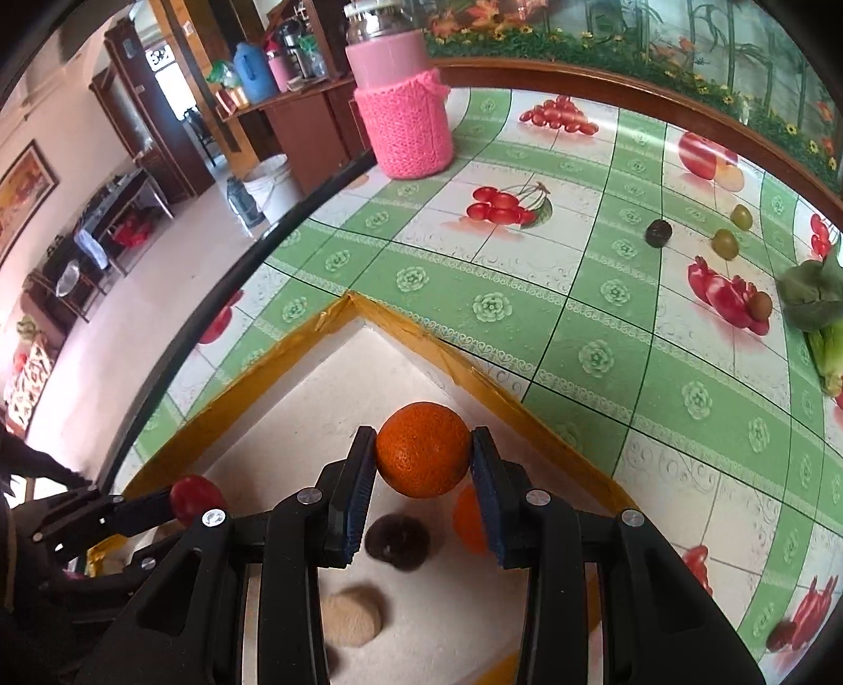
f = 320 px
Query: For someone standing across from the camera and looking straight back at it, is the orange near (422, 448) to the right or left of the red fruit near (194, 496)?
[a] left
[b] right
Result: a
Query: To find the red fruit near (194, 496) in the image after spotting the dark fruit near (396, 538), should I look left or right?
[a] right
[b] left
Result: b
